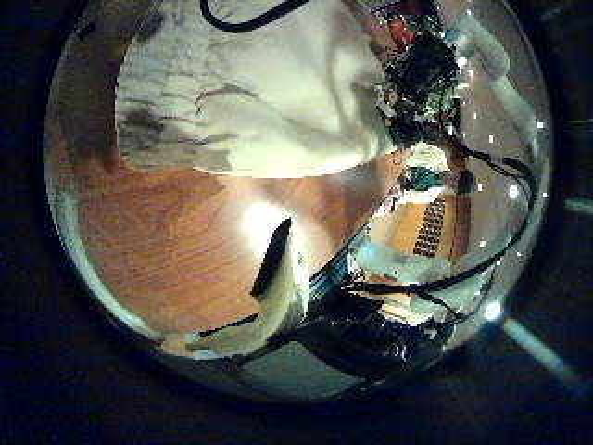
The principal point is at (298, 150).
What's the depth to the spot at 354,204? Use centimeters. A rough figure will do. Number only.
24
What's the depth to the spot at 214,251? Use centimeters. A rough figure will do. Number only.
10
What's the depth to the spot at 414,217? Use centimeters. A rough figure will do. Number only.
351
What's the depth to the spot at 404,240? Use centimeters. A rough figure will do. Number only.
320
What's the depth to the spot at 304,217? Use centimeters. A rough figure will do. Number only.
16
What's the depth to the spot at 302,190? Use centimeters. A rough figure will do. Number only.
16
